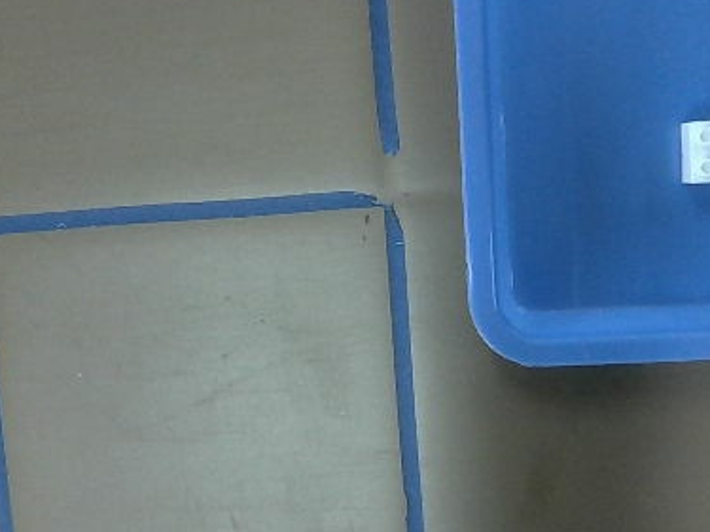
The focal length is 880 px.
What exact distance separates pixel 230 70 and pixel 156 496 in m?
0.248

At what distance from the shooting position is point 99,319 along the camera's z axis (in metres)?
0.513

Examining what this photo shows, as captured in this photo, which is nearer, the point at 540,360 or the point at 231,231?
the point at 540,360

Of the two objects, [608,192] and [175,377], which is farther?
[175,377]

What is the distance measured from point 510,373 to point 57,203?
0.272 m

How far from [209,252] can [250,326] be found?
0.048 meters

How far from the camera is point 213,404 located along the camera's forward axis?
0.511 m

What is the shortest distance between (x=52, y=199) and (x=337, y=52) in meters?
0.182

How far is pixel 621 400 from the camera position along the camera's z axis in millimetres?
484

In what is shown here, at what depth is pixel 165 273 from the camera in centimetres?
50.6

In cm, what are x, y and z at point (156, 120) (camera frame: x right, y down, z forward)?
(-11.0, -8.1, 49.6)

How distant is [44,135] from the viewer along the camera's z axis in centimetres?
50.5

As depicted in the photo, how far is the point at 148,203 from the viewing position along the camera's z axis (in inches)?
19.77

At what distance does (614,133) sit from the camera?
467 mm

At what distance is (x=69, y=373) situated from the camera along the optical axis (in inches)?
20.43

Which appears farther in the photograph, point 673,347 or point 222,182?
point 222,182

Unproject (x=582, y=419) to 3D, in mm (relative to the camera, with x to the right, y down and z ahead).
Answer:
(128, 86, 487)

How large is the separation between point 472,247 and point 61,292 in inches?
9.32

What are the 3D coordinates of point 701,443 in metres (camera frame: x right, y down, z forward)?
(0.194, 0.100, 0.481)

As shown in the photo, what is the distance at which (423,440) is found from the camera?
19.67 inches

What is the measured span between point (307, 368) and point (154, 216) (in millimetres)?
121
